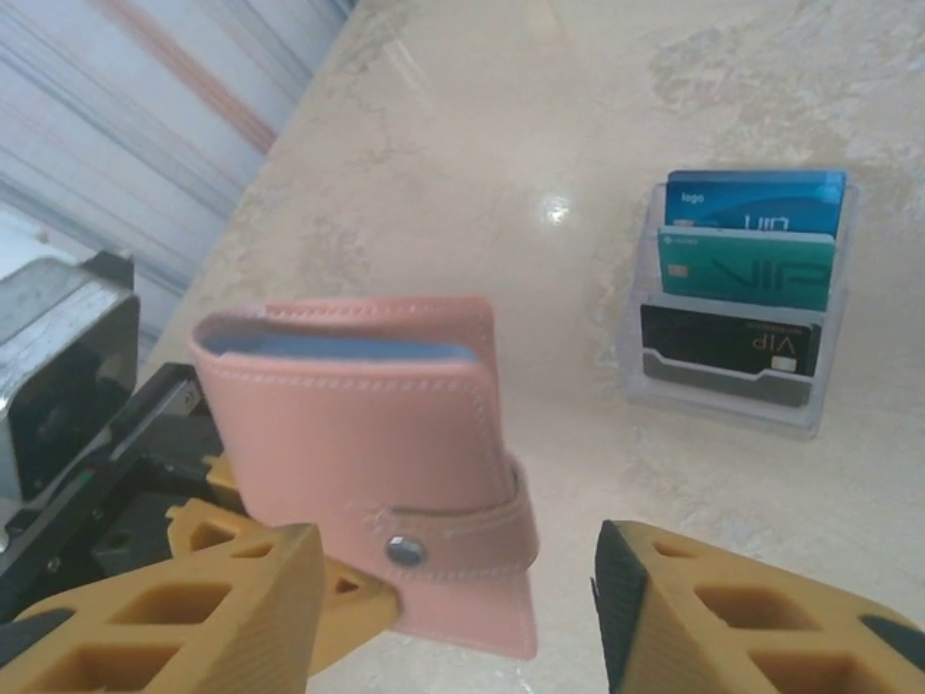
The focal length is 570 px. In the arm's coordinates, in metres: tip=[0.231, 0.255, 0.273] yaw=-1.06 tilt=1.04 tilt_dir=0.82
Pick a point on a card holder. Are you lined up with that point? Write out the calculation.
Card holder: at (360, 420)
Where the gripper would land if it went straight down: (699, 620)
Offset right in the picture ≈ -0.026 m
Offset up in the picture ≈ 0.029 m
Picture right, in the arm's axes = (cos(yaw), sin(yaw)) = (cos(-1.06), sin(-1.06)) = (0.489, -0.872)
Picture up, in the arm's axes = (-sin(yaw), cos(yaw)) = (0.872, 0.489)
Move = offset right * picture right + offset up * picture up = -0.026 * (0.489, -0.872) + 0.029 * (0.872, 0.489) = (0.013, 0.037) m
New position = tip + move = (0.231, 0.255) + (0.013, 0.037) = (0.244, 0.292) m
Length of the move = sqrt(0.013^2 + 0.037^2) = 0.039 m
Lined up (within 0.02 m)? 0.039 >= 0.02, so no
